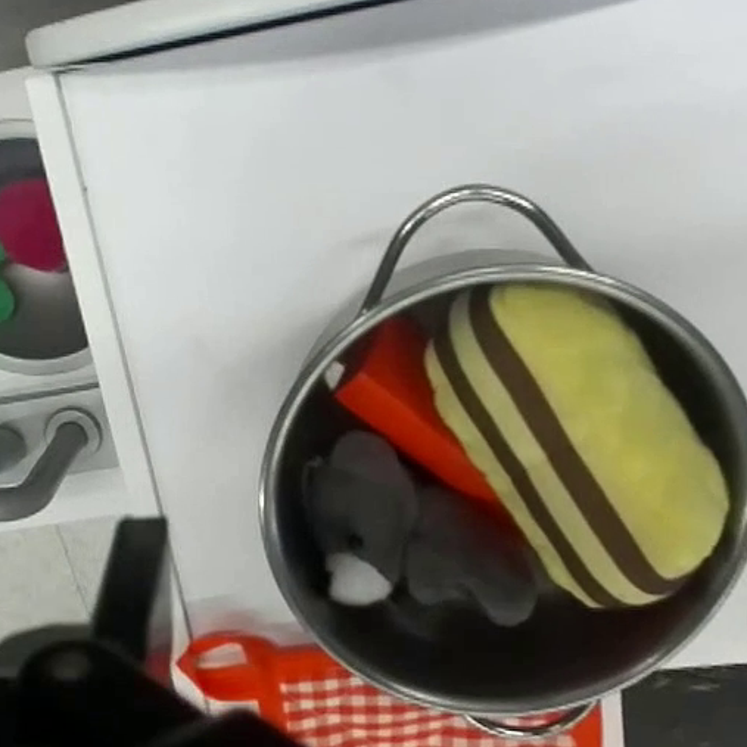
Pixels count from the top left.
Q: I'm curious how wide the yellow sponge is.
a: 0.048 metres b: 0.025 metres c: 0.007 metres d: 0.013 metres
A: a
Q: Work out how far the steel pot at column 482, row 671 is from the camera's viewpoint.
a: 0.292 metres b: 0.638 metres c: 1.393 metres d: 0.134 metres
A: a
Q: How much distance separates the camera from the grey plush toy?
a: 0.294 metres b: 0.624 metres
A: a
